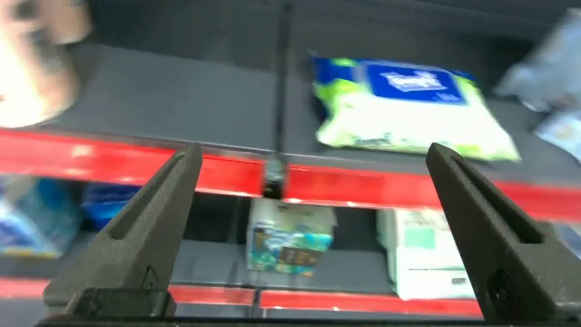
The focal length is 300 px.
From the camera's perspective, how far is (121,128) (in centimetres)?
27.2

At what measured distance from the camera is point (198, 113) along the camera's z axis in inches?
11.79

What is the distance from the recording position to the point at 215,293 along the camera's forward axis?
0.587 metres

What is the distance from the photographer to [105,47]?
33.7 centimetres

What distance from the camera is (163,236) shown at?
0.088 m

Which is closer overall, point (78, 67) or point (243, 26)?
point (78, 67)

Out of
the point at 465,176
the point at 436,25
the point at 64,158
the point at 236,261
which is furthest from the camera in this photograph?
the point at 236,261

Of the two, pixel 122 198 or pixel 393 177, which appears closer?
pixel 393 177

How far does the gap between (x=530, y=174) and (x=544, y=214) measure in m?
0.048

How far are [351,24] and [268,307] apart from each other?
21.67 inches

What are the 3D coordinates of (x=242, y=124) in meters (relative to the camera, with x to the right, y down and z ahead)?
(-0.048, -0.038, 0.299)

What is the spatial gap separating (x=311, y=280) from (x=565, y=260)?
1.927 feet

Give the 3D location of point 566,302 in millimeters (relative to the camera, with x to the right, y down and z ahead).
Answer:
(58, 29, 61)

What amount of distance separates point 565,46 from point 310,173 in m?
0.341

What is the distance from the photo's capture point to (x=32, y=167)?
267mm

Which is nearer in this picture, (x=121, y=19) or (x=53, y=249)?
(x=121, y=19)

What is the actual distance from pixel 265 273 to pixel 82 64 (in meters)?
0.476

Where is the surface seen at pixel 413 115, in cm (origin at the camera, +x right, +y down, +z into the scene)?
(11.6, -4.4, 27.8)

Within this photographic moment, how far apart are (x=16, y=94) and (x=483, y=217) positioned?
0.313 meters

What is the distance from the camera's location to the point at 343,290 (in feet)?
2.007

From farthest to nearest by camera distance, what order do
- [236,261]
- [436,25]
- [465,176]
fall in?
[236,261] > [436,25] > [465,176]

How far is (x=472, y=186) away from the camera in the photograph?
0.321 ft

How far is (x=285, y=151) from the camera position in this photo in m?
0.289
